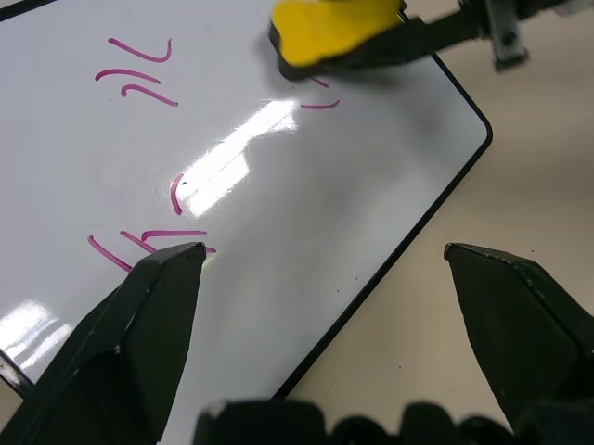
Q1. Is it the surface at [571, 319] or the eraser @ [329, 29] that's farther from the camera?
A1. eraser @ [329, 29]

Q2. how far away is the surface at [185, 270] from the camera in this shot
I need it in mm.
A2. 90

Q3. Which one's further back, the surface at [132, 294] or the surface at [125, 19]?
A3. surface at [125, 19]

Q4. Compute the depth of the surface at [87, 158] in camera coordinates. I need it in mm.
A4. 152

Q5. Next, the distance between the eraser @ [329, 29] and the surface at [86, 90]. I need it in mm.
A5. 120

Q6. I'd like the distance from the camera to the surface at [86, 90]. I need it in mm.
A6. 158

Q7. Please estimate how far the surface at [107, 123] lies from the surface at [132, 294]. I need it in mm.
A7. 118

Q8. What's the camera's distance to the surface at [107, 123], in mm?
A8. 158

